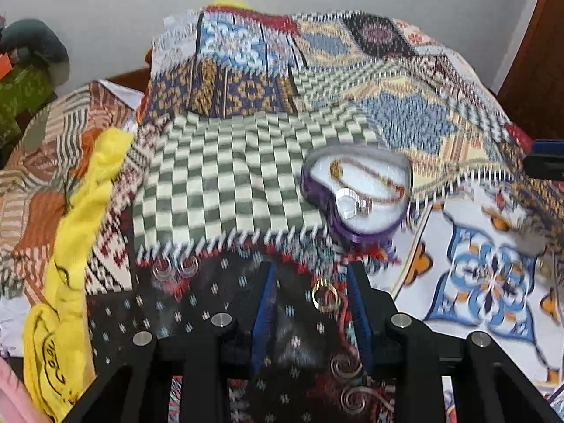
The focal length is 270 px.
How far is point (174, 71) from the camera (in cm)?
37.3
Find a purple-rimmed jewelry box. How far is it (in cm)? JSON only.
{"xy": [315, 191], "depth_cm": 22.9}
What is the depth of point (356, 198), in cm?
22.1
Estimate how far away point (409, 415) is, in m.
0.042
